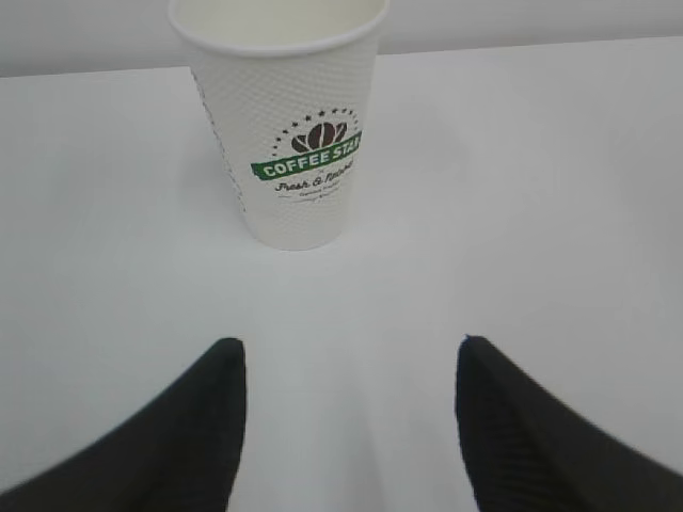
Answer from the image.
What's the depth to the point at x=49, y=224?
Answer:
28.7 centimetres
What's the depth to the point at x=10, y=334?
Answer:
23.6 centimetres
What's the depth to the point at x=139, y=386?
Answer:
21.8 centimetres
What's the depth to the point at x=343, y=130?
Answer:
22.6 centimetres
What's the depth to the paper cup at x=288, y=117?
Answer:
20.7 centimetres
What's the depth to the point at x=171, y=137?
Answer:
34.8 centimetres
